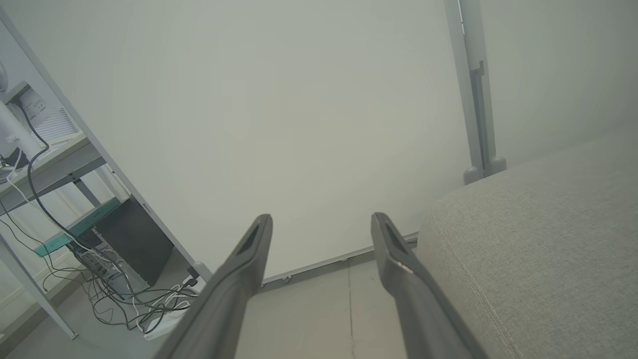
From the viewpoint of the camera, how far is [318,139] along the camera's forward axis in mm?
663

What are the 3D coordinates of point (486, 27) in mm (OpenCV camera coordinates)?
(383, -346, 544)

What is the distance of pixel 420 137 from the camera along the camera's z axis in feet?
2.147

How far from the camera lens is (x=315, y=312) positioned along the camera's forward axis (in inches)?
29.53

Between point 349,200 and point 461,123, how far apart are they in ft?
1.193

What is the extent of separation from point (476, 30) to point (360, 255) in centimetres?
73.2

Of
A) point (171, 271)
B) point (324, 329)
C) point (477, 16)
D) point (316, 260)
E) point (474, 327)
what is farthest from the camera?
point (171, 271)

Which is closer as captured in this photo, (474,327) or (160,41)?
(474,327)

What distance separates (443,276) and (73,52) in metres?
0.924

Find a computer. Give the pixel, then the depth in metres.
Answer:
(119, 239), 1.313 metres

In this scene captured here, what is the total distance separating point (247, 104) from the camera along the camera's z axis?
62.5 cm

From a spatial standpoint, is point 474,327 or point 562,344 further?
point 474,327

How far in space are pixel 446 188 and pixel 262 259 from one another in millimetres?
739

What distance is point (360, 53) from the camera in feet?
1.877

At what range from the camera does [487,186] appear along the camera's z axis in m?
0.408

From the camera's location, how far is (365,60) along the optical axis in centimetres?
57.9

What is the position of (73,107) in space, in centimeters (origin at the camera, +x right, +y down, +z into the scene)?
(-64.9, -19.2, 63.0)

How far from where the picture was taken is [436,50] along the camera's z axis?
56.8cm
